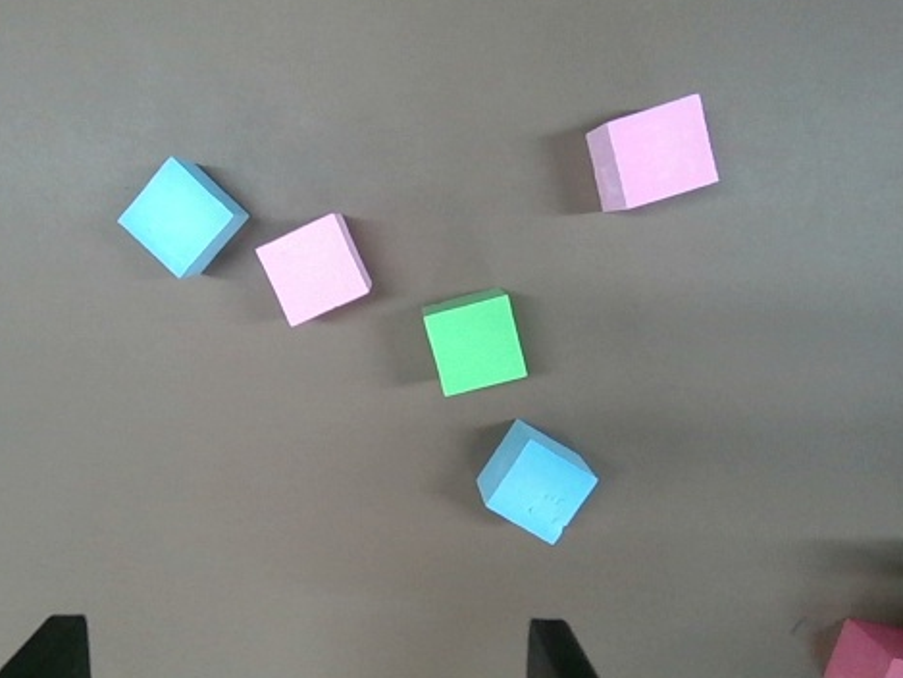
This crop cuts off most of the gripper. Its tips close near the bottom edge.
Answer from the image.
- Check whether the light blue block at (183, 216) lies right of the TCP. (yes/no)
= no
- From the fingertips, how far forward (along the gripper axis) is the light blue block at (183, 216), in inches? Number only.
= 15
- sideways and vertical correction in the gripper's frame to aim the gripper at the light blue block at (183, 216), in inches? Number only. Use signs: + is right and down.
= (-4, -6)
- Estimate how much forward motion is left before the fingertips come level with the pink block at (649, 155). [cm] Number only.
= 35
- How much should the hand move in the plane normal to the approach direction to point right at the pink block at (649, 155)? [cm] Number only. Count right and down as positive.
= (+21, -18)
